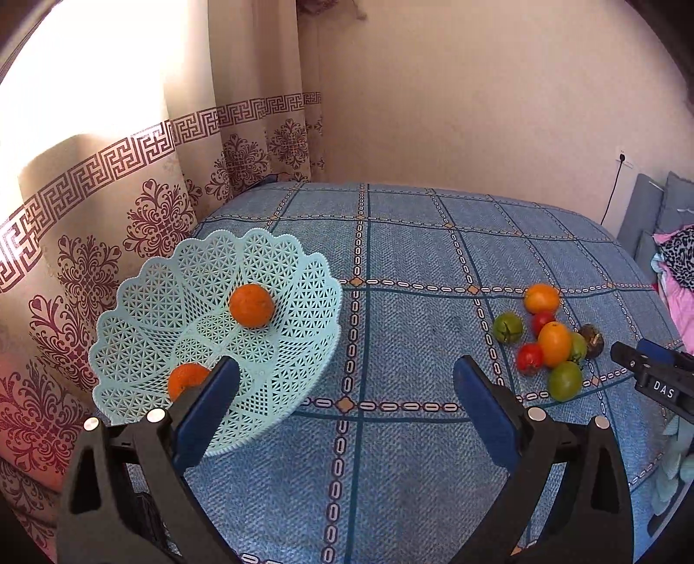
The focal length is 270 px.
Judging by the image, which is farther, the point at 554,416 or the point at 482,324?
the point at 482,324

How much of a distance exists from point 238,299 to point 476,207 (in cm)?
41.0

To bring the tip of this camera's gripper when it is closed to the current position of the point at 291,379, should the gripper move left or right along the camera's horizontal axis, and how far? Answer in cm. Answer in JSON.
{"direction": "left", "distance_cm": 3.7}

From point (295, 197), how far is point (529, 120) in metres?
1.044

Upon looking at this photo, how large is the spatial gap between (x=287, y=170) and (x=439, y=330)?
2.091 ft

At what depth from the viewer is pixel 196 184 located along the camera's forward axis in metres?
0.398

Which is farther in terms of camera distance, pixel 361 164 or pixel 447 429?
pixel 361 164

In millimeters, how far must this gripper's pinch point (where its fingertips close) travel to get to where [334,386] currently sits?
72

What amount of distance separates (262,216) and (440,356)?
31.1 centimetres

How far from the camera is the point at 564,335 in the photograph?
0.566ft

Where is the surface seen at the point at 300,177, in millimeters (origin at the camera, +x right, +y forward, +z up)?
(-125, 715, 305)

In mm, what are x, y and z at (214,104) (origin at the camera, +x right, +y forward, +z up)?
(-220, 337, 305)

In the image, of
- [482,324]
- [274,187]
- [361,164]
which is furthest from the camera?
[361,164]

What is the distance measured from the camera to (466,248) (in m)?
0.317

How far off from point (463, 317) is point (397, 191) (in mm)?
300

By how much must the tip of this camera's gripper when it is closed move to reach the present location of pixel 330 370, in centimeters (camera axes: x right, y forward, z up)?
(-1.0, 6.9, -3.2)

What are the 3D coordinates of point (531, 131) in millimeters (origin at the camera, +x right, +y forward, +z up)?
(778, 771, 638)

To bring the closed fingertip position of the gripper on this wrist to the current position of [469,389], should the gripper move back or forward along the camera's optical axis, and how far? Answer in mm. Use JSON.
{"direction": "back", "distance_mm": 40}

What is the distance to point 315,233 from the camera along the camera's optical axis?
33.3 cm

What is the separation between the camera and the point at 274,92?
534mm

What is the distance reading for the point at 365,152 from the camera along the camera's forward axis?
0.996 meters

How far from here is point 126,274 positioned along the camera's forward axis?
0.300 meters

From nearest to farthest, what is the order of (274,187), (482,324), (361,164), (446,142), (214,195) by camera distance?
(482,324) < (214,195) < (274,187) < (446,142) < (361,164)

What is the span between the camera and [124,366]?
160mm

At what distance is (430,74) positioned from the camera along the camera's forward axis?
0.734m

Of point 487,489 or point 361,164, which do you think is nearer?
point 487,489

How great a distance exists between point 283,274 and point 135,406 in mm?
177
